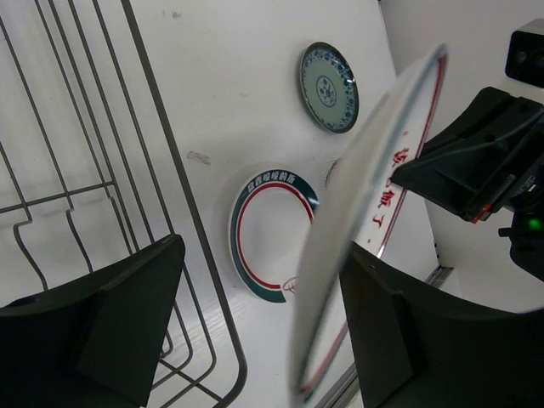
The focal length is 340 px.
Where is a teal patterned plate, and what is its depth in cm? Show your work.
Pixel: (327, 80)
Edge pixels: (318, 43), (339, 133)
Size in the image = sqrt((339 - 318)**2 + (133 - 43)**2) = 92 px
Physical size ~ 15.0 cm
Depth = focal length * physical size / size in the image = 340 * 15.0 / 92 = 55.4 cm
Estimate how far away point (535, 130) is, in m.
0.251
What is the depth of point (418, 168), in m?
0.249
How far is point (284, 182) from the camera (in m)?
0.466
